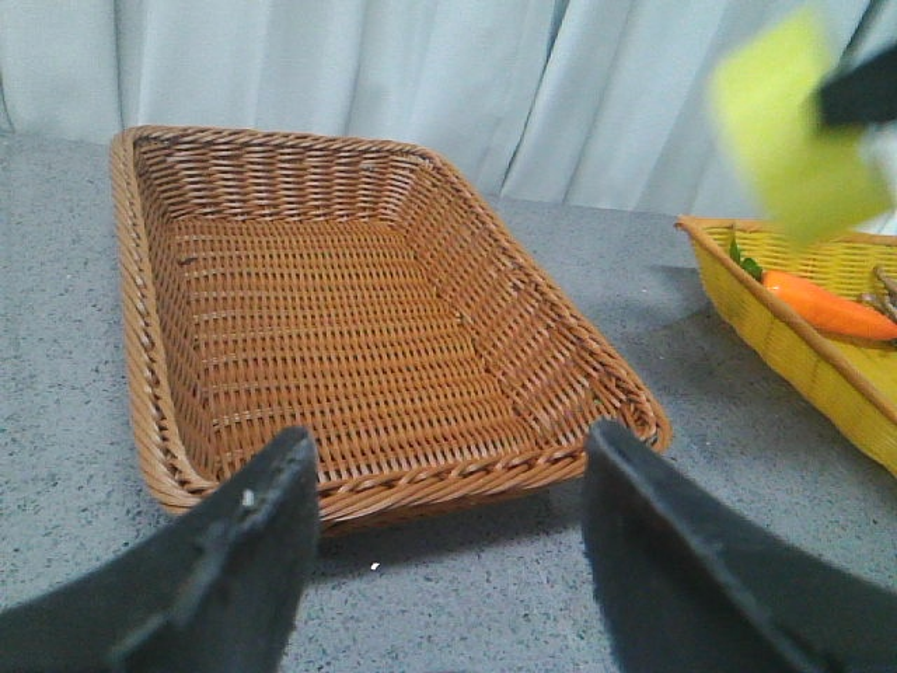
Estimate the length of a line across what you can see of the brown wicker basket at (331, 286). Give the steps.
True size ≈ 24.0 cm
Edge pixels: (125, 338), (569, 302)
Size in the image = √((569 - 125)² + (338 - 302)²) = 445 px
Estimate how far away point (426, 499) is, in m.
0.266
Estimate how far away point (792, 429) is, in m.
0.483
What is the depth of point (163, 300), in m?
0.333
